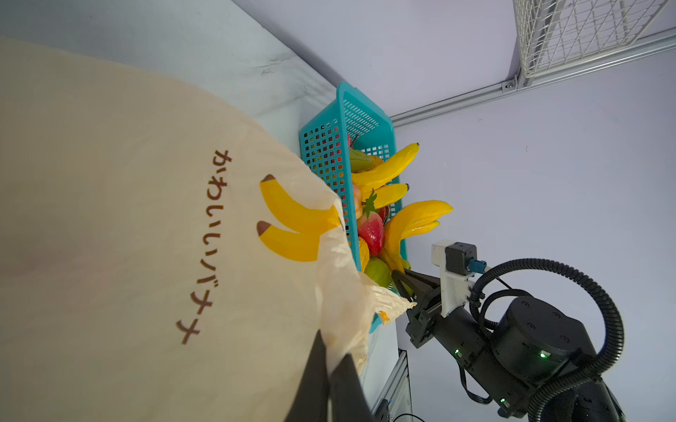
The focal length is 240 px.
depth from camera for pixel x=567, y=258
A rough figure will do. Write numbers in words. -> Fifty-nine centimetres.
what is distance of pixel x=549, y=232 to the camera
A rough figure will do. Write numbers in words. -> Sixty-one centimetres.
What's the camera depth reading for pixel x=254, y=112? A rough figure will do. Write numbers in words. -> Thirty-three centimetres.
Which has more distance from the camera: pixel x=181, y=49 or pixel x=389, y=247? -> Pixel x=389, y=247.
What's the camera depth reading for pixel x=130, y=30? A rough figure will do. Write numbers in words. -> Twenty-two centimetres.
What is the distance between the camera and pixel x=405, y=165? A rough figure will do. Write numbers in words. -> Forty-two centimetres.
